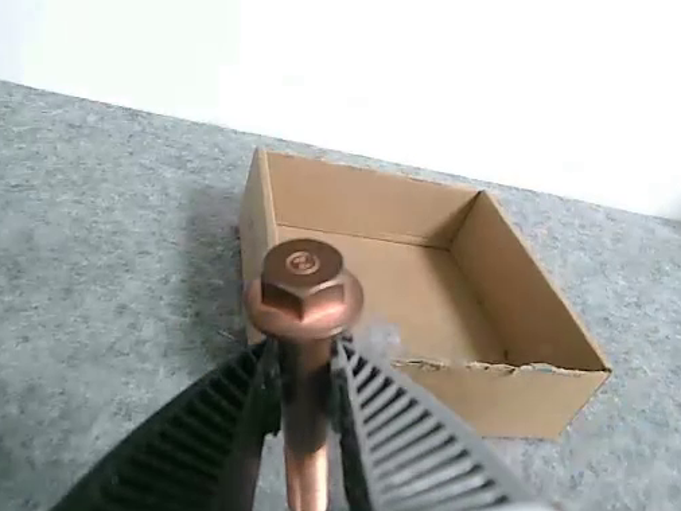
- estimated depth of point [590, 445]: 12 inches.
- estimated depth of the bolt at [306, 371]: 5 inches.
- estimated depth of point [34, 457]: 8 inches.
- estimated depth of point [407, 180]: 14 inches.
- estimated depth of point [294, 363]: 5 inches.
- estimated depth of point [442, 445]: 4 inches.
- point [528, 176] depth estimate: 21 inches.
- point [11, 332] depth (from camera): 10 inches.
